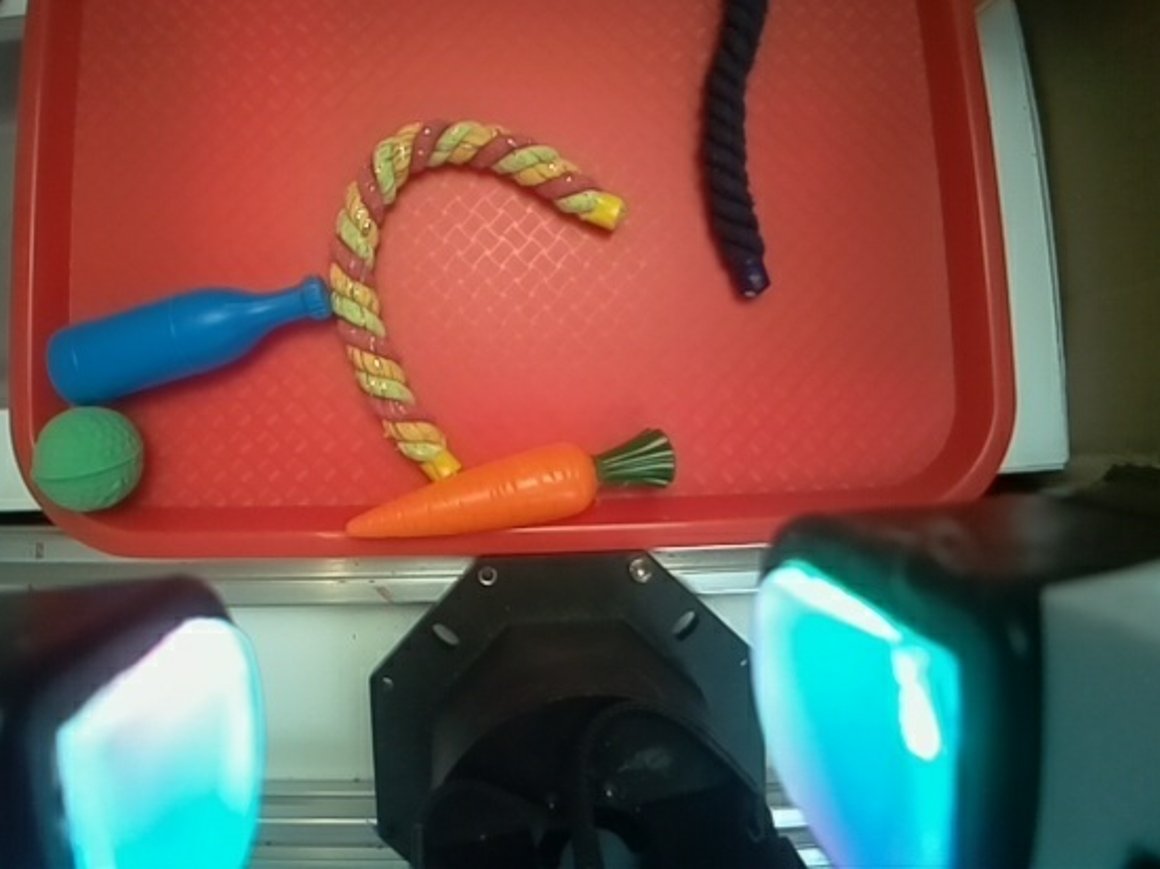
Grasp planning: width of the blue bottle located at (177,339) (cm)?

About 3.0 centimetres, judging by the image.

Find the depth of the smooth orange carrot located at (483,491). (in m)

That's 0.257 metres.

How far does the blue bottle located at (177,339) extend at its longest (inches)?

It's 4.5 inches long.

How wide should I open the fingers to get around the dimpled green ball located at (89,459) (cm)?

Roughly 3.8 centimetres.

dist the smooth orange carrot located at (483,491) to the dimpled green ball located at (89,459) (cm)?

It comes to 14.3 centimetres.

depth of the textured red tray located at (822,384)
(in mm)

About 290 millimetres.

